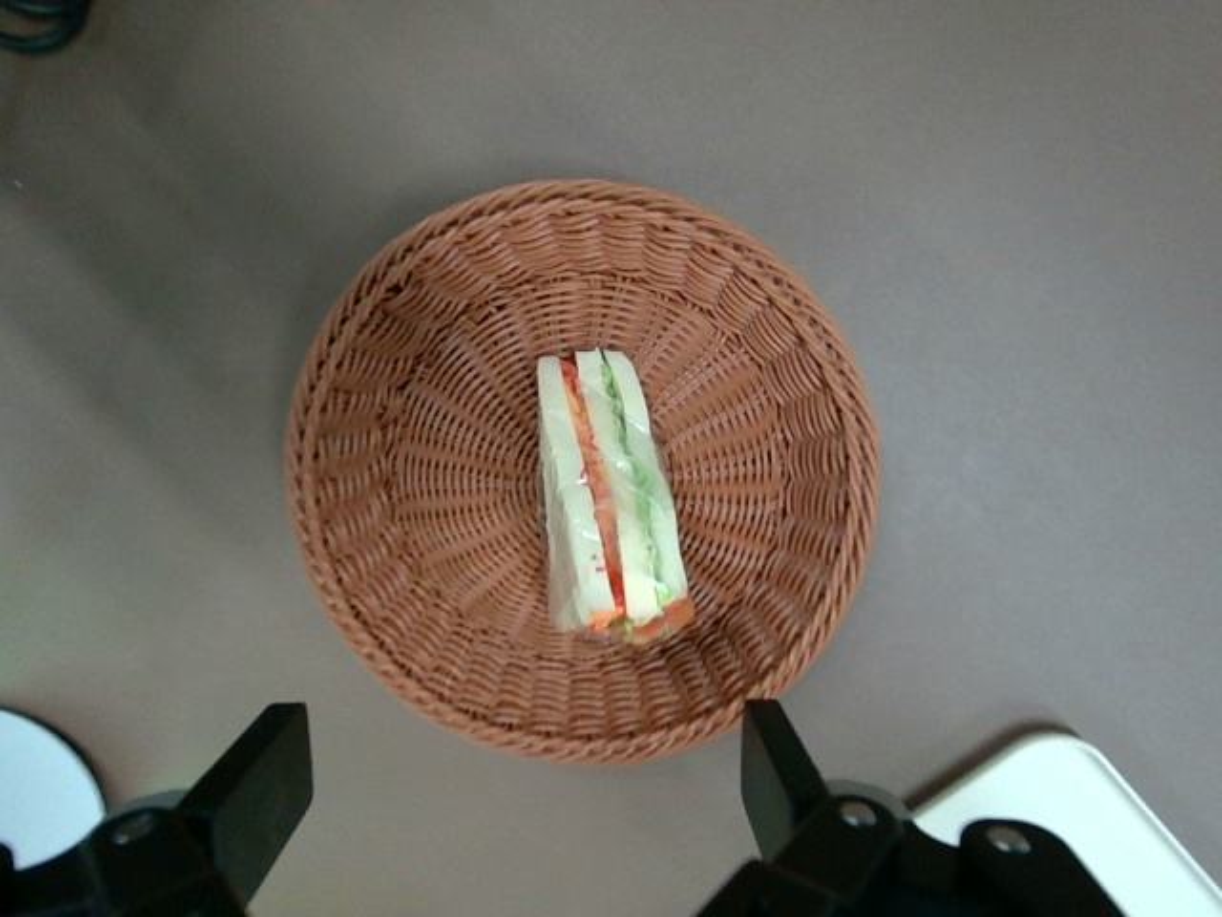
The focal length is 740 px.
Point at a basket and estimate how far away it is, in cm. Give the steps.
Pixel: (382, 344)
Edges: (313, 345), (850, 598)
Size in the image = √((850 - 313)² + (598 - 345)²) = 594 px
Actual size ≈ 28.9 cm
Distance = focal length × actual size / size in the image = 740 × 28.9 / 594 = 36.0 cm
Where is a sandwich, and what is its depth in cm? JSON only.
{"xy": [611, 499], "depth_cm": 31.4}
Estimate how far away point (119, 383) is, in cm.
42.7
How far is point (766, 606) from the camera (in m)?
0.40
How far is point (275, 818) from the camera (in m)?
0.13
